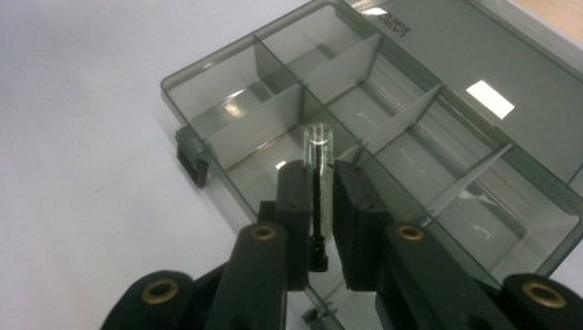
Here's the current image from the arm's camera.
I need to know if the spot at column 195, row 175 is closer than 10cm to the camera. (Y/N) N
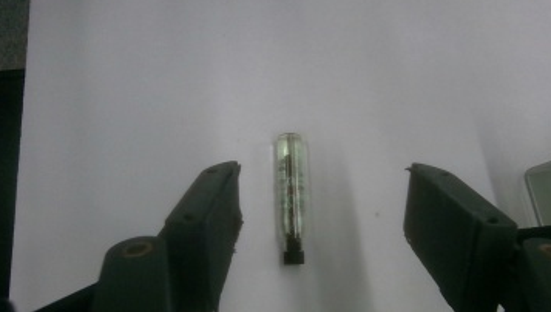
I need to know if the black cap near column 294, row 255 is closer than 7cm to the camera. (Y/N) N
